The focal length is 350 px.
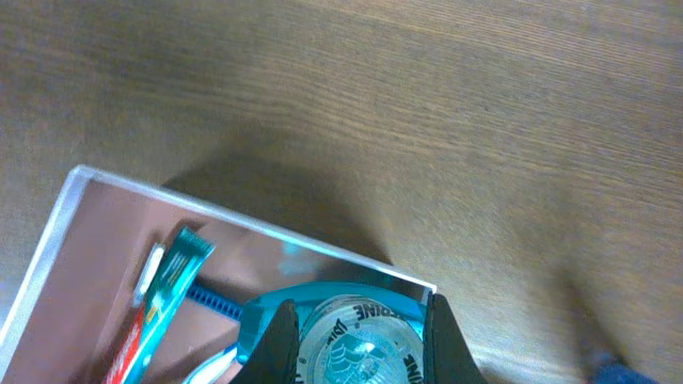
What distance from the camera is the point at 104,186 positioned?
0.257 meters

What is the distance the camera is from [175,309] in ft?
0.797

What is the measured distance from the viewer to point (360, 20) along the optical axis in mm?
289

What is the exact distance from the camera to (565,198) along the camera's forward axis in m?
0.286

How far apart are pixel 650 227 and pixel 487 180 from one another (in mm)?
147

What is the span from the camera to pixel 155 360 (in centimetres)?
24.7

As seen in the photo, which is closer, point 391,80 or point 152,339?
point 152,339

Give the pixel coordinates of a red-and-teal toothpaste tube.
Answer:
[160,293]

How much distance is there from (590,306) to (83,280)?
0.391m

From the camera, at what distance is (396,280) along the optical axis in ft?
0.873

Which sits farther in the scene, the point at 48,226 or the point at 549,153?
the point at 549,153

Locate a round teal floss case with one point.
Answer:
[358, 336]

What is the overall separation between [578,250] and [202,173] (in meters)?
0.309

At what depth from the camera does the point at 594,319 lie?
277mm

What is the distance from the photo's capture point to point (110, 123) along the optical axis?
0.864ft

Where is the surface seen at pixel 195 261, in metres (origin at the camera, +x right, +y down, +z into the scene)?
(-0.101, 0.050, 0.244)

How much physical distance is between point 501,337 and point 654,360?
129 mm

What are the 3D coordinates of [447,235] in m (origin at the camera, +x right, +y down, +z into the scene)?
(0.087, 0.035, 0.275)
